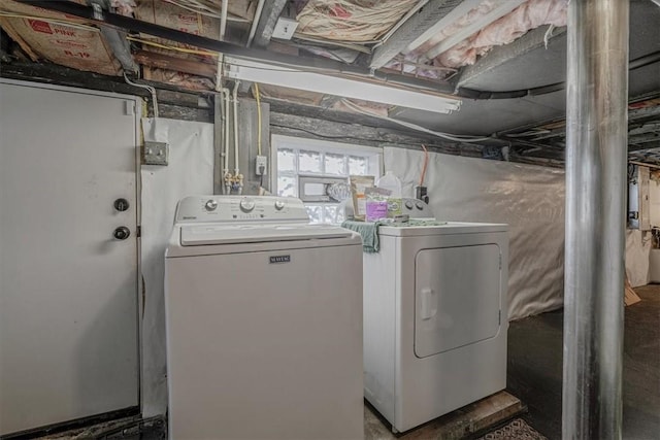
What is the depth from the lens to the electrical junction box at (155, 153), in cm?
183.7
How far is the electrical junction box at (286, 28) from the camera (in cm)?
136.9
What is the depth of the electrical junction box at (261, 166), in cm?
209.4
